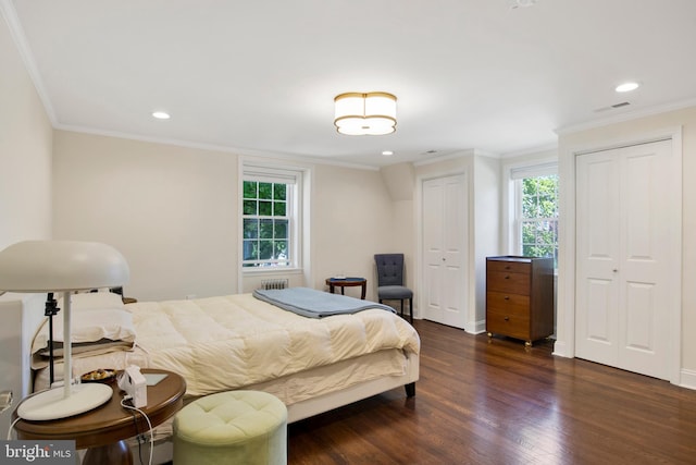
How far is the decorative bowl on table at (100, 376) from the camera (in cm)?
160.8
